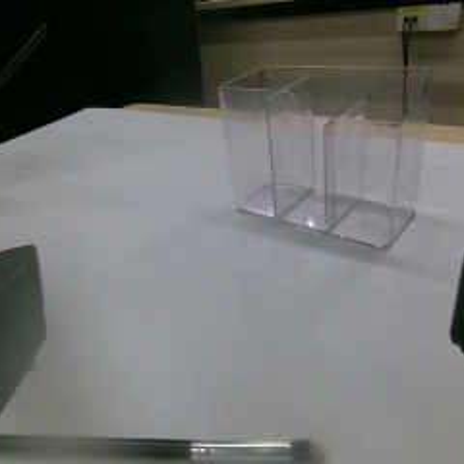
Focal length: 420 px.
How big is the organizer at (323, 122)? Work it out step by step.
True size ≈ 13.0 cm
Edges: (229, 153), (420, 158)
Size in the image = √((420 - 229)² + (158 - 153)²) = 191 px
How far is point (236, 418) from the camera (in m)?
0.187
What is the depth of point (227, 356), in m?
0.219
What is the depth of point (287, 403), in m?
0.190
